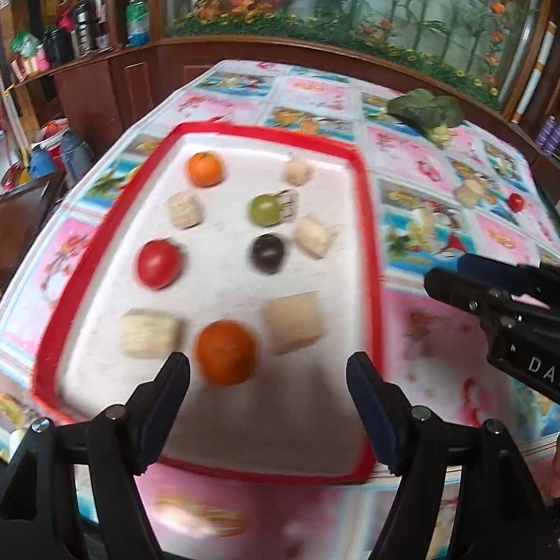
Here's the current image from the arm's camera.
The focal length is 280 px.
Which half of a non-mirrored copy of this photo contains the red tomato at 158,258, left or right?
left
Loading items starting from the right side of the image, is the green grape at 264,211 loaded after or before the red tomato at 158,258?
before
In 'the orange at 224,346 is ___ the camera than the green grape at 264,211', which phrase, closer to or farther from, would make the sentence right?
closer to
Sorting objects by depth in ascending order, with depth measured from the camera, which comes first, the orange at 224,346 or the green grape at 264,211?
the orange
